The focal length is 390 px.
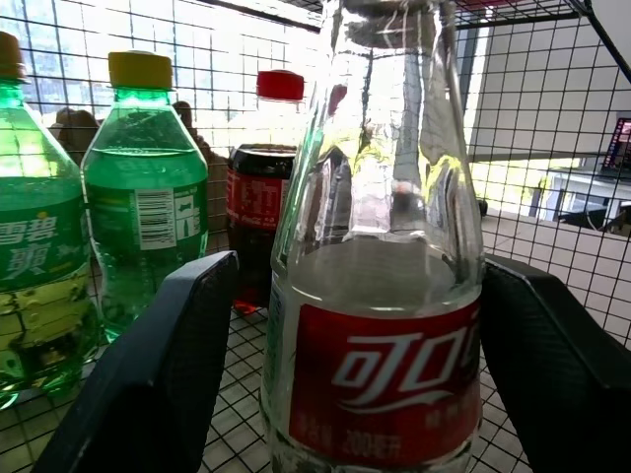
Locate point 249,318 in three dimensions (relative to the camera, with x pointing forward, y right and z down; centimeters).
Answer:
(26.9, -4.6, 5.7)

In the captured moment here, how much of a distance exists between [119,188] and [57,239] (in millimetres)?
35

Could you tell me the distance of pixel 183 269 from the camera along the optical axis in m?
0.084

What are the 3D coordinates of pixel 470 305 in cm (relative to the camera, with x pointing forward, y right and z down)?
(7.4, 3.0, 1.3)

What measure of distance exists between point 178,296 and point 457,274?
0.053 metres

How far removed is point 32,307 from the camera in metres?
0.164

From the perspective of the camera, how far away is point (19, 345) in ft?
0.542

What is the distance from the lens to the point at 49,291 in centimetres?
16.7

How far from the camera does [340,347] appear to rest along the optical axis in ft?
0.238

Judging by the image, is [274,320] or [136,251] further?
[136,251]

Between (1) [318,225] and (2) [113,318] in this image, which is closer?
(1) [318,225]

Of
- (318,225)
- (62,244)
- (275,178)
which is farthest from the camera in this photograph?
(275,178)

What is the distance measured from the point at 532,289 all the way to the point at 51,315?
0.188 m

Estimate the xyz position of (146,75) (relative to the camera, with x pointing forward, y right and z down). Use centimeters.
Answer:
(18.8, -8.3, -7.9)

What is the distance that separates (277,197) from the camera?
23.1 cm

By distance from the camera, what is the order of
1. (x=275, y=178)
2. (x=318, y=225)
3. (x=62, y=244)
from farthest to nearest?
(x=275, y=178) → (x=62, y=244) → (x=318, y=225)

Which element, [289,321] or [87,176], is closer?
[289,321]

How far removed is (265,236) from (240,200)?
2.7 cm

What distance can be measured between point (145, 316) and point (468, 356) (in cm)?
6.1

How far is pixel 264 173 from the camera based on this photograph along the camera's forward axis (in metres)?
0.228

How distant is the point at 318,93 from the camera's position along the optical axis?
3.25 inches

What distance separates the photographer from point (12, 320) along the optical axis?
16.0 cm
